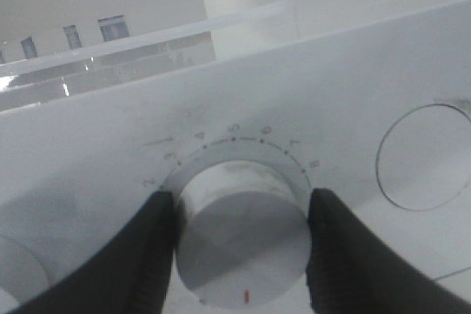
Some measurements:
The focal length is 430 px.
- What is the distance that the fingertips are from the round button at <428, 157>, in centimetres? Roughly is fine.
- 6 centimetres.
